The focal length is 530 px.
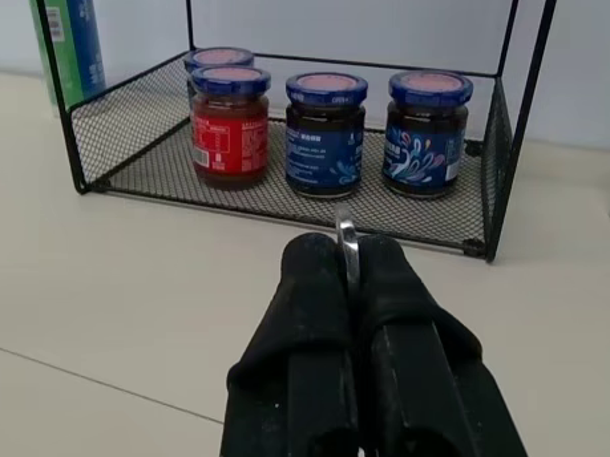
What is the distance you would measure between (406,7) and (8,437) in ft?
1.43

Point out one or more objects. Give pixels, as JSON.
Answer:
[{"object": "wire rack", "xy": [278, 195]}]

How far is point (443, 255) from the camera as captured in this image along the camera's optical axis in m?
0.32

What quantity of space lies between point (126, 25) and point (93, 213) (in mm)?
308

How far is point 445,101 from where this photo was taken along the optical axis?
34.5cm

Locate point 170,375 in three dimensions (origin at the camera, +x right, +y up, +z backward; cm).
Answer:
(-6.0, -6.6, -23.5)

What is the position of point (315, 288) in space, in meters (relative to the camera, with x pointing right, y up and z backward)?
(0.002, -0.009, -0.076)

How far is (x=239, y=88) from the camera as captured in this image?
35.7 centimetres

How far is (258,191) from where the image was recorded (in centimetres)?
38.8

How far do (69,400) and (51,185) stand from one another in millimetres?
223

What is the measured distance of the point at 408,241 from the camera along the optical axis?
1.096 ft

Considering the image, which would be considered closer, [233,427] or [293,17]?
[233,427]

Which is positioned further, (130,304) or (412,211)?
(412,211)

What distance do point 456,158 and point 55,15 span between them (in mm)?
381

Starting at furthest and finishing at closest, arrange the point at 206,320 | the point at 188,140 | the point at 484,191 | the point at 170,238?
the point at 188,140
the point at 484,191
the point at 170,238
the point at 206,320

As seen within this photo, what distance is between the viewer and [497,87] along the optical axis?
414 millimetres

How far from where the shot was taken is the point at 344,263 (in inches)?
3.39

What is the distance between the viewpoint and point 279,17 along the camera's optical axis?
1.664 feet
